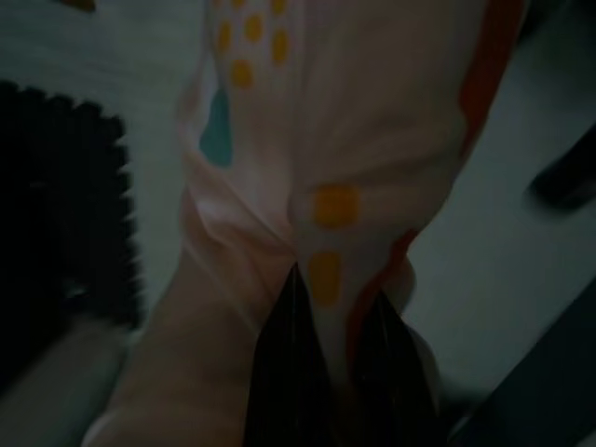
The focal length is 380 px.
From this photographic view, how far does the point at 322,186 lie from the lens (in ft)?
0.223

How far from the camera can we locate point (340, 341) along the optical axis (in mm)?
72

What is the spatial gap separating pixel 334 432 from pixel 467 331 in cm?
94.9

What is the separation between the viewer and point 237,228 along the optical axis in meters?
0.120

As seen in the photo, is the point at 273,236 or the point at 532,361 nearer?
the point at 273,236

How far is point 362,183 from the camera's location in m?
0.066

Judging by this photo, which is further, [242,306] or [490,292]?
[490,292]

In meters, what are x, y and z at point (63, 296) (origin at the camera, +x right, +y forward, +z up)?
(-0.632, 1.001, -0.196)

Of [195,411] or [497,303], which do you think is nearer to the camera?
[195,411]

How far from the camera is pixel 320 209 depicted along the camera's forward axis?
68 millimetres

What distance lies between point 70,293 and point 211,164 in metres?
1.073

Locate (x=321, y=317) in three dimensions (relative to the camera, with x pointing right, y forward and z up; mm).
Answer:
(4, 72, -18)

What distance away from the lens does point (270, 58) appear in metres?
0.112

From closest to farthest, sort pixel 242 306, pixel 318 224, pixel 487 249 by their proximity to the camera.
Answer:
pixel 318 224 → pixel 242 306 → pixel 487 249

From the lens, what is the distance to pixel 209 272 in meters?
0.119

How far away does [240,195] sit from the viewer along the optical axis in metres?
0.122

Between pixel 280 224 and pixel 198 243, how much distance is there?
0.032m

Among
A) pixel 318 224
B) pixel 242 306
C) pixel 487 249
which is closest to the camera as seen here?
pixel 318 224

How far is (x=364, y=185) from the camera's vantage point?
0.066 m

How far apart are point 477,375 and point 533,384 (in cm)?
16.8

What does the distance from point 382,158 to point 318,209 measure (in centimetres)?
1.4

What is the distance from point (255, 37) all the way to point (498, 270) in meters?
0.854

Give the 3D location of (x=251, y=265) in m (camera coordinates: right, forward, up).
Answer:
(-0.015, 0.114, -0.013)
